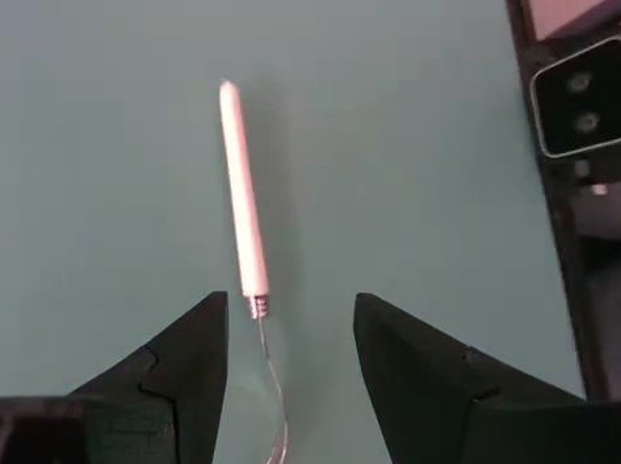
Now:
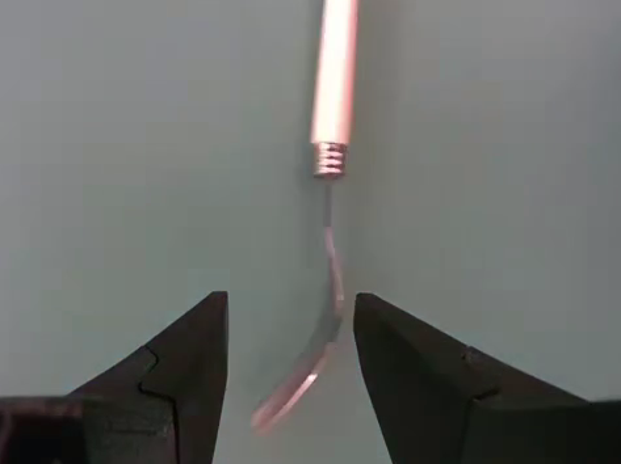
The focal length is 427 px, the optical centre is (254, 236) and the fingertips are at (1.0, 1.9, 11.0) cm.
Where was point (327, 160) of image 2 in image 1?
[256, 307]
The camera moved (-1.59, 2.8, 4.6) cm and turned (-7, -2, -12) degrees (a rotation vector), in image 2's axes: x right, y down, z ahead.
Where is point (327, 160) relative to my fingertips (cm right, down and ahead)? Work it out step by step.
Same point in image 1: (256, 307)
Lens distortion: small
Corrected for the turn = (256, 307) rotated by (7, 2, 12) degrees = (261, 255)
Parallax in y = 255 - 160 = 95 px
Pixels from centre = 255 - 236 = 19 px
Depth = (focal length × move down - pixels from centre × move ahead) / parallax = (427 × 2.8 - 19 × 4.6) / 95 = (1195.6 - 87.4) / 95 = 1108.2 / 95 = 11.7 cm
Right of the camera = (x - centre x) × depth / focal length = (327 - 254) × 11.7 / 427 = 2.0 cm
Down from the camera = (y - centre y) × depth / focal length = (160 - 236) × 11.7 / 427 = -2.1 cm
From the fingertips = (right, down, depth) - fingertips = (2.0, -2.1, 11.7) - (1.0, 1.9, 11.0) = (1.0, -4.0, 0.7) cm
Between the fingers? no
